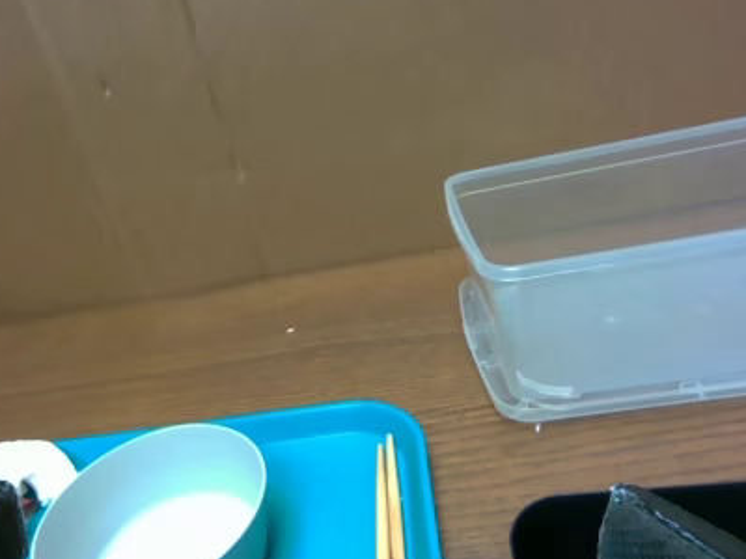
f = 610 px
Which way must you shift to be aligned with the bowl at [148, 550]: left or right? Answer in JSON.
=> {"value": "left"}
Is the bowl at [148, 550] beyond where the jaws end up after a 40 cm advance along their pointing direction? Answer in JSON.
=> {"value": false}
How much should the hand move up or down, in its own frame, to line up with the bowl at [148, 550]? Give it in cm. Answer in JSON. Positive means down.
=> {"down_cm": 20.0}
